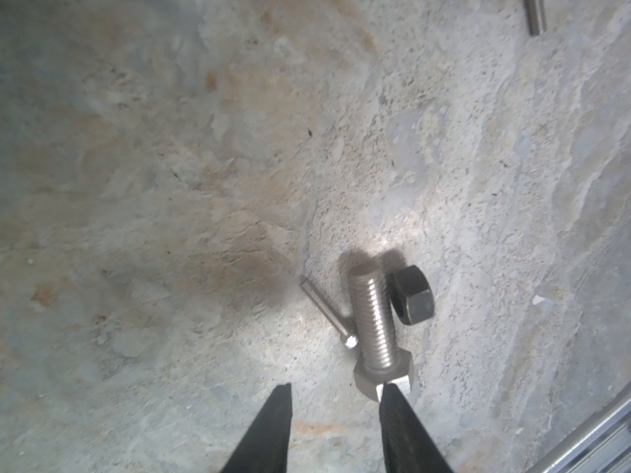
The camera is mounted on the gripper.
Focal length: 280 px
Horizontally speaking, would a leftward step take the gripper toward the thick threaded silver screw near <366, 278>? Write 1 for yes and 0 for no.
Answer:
0
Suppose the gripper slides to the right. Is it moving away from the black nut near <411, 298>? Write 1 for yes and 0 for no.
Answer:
0
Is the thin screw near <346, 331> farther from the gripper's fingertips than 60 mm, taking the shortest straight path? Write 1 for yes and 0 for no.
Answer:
0
